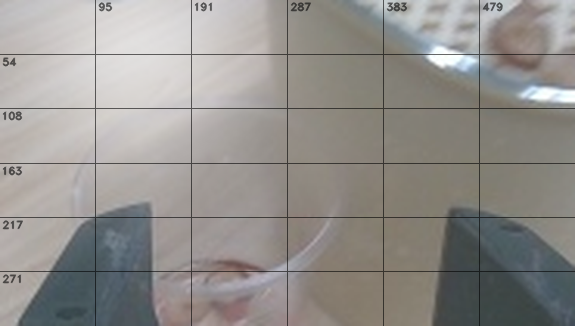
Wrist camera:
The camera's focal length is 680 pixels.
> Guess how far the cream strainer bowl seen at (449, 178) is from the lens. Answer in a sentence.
The z-distance from the camera to the cream strainer bowl seen at (449, 178) is 178 millimetres.
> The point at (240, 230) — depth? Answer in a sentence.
The point at (240, 230) has a depth from the camera of 285 millimetres.
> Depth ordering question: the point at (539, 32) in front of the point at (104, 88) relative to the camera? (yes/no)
yes
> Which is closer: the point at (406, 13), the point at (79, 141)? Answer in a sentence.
Comparing how far the point at (406, 13) and the point at (79, 141) are from the camera, the nearer is the point at (406, 13).
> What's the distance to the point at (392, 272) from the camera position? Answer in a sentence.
The depth at the point at (392, 272) is 214 millimetres.
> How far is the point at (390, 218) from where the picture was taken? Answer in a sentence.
The range from the camera to the point at (390, 218) is 201 millimetres.
